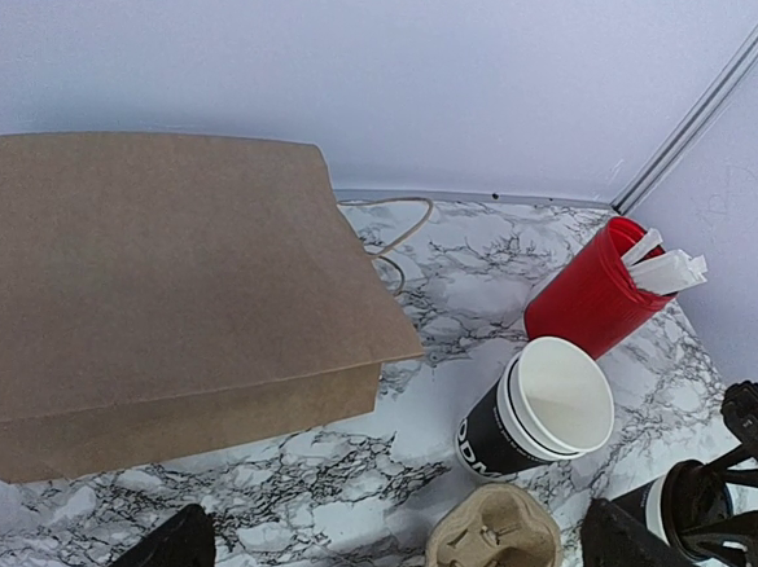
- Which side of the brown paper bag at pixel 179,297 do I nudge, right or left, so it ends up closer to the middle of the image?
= left
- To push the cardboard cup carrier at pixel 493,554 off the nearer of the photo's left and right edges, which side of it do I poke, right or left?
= left
